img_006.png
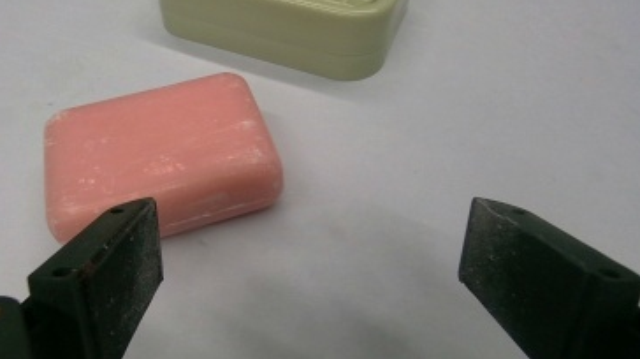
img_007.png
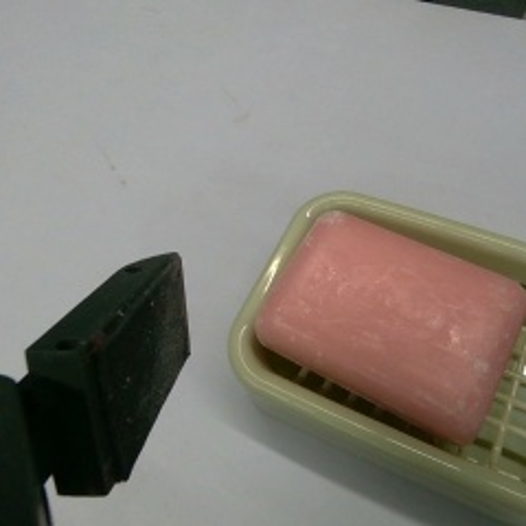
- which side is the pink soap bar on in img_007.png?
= right
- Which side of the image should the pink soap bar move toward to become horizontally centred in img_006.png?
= right
